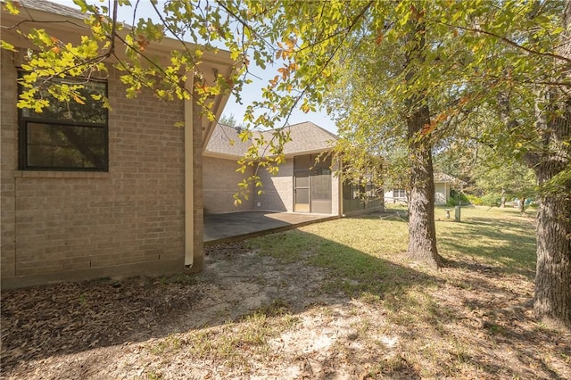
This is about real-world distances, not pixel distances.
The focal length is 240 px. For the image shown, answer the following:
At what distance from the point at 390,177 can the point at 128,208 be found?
5.25 metres

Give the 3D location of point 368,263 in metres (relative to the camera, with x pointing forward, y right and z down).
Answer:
(5.32, 1.83, 1.62)

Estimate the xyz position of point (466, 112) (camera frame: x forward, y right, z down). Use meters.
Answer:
(2.61, 1.95, -0.83)

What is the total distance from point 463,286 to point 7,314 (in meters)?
6.58

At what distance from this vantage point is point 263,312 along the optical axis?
3.24 metres

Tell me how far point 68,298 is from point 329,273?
4.16 metres

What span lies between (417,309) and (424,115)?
362 centimetres

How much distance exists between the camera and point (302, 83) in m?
2.17

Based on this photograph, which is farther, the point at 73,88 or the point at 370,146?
the point at 370,146

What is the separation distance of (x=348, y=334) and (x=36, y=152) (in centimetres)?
511

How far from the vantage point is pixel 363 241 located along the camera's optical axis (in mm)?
7500

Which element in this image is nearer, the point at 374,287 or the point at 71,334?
the point at 71,334

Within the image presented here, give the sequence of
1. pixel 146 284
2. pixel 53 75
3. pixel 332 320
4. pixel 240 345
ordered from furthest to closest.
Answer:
pixel 146 284 → pixel 332 320 → pixel 240 345 → pixel 53 75

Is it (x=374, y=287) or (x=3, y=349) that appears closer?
(x=3, y=349)

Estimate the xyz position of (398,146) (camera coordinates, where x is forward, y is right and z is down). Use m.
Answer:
(5.37, 2.51, -0.96)

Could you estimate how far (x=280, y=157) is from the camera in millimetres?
2213

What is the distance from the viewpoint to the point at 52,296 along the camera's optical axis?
11.1ft

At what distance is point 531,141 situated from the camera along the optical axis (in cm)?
206

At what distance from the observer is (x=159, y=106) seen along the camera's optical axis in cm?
436

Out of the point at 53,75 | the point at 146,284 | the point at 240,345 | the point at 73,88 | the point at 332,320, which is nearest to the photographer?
the point at 53,75

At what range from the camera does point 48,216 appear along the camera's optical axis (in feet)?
12.1

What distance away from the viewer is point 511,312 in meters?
3.33

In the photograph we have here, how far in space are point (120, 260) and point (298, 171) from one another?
10938 millimetres
